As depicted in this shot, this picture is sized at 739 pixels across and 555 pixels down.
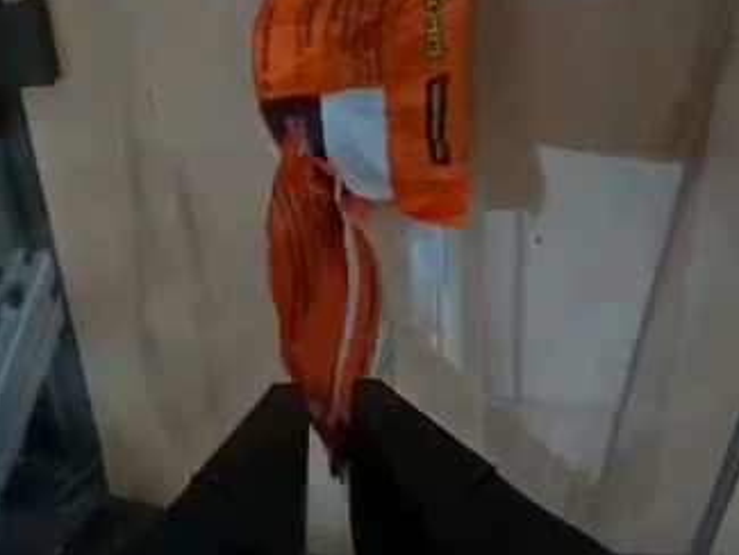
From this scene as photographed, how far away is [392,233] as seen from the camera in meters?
0.201

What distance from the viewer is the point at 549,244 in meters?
0.188

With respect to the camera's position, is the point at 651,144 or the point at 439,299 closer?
the point at 651,144

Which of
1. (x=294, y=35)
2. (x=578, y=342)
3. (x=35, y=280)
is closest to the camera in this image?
(x=294, y=35)

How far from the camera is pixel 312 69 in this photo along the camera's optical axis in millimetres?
161

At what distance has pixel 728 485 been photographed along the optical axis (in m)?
0.198

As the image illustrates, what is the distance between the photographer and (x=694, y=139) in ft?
0.553

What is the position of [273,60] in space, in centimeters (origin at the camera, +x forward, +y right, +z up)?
(16.1, -2.1, 4.7)

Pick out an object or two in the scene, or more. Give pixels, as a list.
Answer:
- orange candy [317,287]

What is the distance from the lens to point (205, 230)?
0.222m

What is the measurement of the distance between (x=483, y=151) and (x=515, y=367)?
2.30 inches

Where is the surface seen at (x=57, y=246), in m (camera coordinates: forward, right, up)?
(0.248, -0.110, 0.011)

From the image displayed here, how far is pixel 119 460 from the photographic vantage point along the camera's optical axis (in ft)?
0.920

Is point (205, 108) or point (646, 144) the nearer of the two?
point (646, 144)

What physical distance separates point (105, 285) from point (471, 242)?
128mm

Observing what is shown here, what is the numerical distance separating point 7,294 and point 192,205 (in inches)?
3.43

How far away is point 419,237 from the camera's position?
19.9 centimetres

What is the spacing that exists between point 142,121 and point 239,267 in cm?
5.3
